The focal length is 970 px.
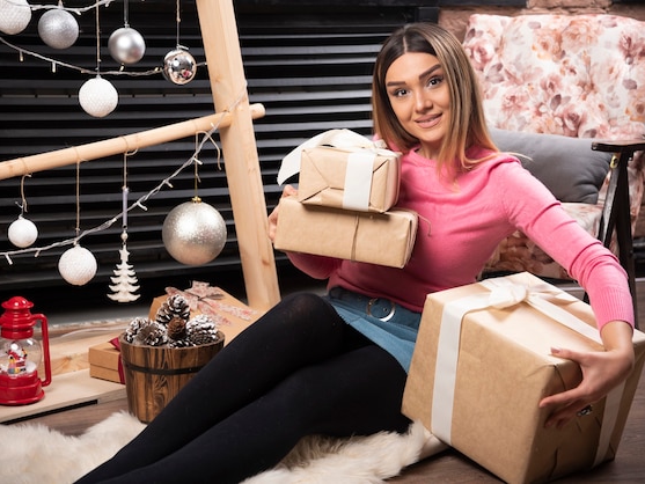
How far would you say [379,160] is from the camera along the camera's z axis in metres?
1.91

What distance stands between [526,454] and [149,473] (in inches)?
27.2

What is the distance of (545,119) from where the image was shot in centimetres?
325

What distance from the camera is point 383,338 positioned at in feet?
6.64

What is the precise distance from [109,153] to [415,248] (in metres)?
0.86

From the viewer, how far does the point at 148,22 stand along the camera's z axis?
3.03 meters

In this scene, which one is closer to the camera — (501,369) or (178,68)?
(501,369)

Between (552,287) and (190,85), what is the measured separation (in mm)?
1535

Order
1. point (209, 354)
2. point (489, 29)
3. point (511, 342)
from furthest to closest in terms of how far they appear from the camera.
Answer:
point (489, 29), point (209, 354), point (511, 342)

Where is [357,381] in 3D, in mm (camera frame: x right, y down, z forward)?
(69, 278, 1935)

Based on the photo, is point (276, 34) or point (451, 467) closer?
point (451, 467)

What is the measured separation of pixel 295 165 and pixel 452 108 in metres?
0.36

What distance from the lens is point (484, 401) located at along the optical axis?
1.85 metres

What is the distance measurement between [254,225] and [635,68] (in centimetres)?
137

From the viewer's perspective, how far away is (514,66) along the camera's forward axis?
130 inches

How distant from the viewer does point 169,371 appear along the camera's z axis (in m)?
2.12

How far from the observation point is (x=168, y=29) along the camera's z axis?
306 centimetres

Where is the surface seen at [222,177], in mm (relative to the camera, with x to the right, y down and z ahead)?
(-334, -215, 3250)

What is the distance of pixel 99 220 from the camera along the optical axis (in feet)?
9.93

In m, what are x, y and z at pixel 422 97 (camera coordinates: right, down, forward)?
(0.21, -0.30, 2.04)

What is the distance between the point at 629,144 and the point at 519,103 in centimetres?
58

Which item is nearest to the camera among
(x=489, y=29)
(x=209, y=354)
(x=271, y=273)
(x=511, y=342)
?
(x=511, y=342)

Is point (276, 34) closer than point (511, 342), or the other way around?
point (511, 342)
